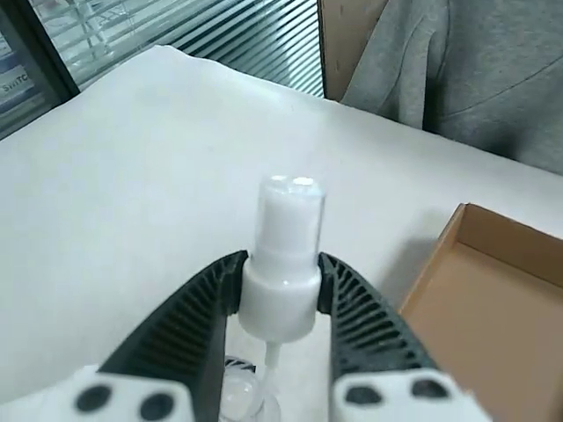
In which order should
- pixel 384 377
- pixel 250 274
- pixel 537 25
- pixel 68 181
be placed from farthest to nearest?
pixel 68 181 → pixel 537 25 → pixel 250 274 → pixel 384 377

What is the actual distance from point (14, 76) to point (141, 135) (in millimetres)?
251

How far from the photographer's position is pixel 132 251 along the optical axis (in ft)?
1.448

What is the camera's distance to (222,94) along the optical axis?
629mm

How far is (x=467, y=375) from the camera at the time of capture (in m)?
0.346

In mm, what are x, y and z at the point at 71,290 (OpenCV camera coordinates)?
(-225, 82, 413)

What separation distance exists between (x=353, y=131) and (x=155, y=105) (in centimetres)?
30.8

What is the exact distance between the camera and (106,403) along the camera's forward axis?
2.80 inches

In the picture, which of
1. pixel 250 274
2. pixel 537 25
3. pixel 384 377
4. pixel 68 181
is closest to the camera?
pixel 384 377

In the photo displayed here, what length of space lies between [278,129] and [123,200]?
0.226 meters

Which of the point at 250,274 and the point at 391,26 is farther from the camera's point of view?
the point at 391,26

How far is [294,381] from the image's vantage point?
1.148ft

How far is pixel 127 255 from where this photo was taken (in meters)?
0.438

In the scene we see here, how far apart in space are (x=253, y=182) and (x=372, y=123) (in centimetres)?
19.7

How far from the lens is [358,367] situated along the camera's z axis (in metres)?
0.084

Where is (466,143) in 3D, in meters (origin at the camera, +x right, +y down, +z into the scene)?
(0.235, -0.090, 0.528)

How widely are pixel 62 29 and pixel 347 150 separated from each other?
51.9 centimetres

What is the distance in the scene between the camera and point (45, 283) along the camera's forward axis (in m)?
0.419

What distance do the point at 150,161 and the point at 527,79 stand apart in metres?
0.457

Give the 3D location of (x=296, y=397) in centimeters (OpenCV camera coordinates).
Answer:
(0.7, 15.9, 34.0)

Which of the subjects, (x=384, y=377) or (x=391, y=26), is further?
(x=391, y=26)

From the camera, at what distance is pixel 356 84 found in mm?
577
